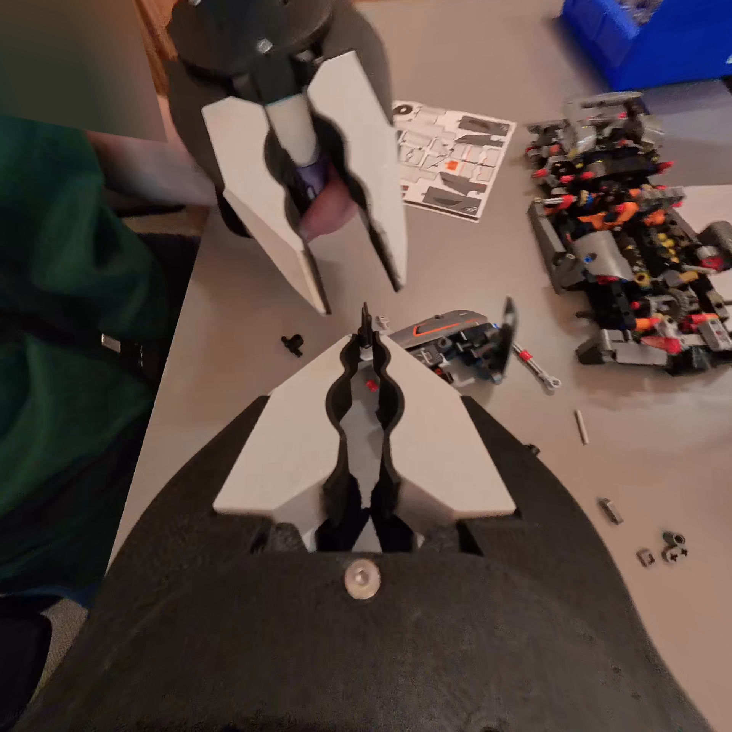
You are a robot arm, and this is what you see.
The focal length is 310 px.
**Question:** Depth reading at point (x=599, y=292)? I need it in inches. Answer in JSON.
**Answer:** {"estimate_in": 9.8}

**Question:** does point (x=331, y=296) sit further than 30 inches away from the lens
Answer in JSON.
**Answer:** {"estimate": false}

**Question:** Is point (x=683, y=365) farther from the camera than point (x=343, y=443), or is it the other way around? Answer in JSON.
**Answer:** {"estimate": "point (x=683, y=365)"}

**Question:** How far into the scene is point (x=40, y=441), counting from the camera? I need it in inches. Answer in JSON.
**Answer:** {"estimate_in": 7.6}

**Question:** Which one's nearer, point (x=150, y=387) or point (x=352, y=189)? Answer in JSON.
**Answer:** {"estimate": "point (x=352, y=189)"}

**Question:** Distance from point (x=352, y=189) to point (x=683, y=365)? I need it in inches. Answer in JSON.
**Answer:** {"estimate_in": 10.0}

